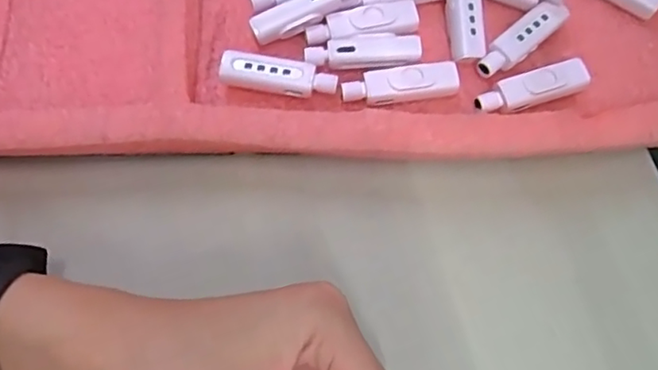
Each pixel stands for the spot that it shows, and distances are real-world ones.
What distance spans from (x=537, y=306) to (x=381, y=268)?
0.250 feet

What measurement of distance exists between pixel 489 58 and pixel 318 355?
170mm

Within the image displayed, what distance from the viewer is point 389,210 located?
300 mm

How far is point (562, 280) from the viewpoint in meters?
0.289

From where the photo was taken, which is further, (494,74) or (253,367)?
(494,74)

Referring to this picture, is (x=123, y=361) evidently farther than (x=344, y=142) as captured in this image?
No

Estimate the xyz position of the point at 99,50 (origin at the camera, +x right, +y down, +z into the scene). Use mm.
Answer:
(-115, -68, 303)

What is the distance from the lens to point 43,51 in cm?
30.1

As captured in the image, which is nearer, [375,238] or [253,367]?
[253,367]

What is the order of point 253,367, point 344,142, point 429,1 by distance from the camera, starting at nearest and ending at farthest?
point 253,367 → point 344,142 → point 429,1

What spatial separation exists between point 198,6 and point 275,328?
17.8 cm

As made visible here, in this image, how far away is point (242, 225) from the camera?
29.4 centimetres

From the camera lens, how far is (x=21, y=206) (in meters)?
0.288

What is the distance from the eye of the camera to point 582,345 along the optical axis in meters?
0.282

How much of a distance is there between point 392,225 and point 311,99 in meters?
0.073

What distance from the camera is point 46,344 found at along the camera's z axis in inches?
8.31

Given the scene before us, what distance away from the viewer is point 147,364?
20.7 cm

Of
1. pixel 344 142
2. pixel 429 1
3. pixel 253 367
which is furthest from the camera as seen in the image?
pixel 429 1

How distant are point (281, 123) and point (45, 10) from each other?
0.141 meters

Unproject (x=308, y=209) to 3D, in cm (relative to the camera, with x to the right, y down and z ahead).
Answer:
(-1.0, 1.2, 29.9)

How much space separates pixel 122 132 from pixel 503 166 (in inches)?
7.24

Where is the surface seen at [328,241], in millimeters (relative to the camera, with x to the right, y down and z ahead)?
(0, 28, 295)

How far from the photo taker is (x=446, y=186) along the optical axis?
0.302m
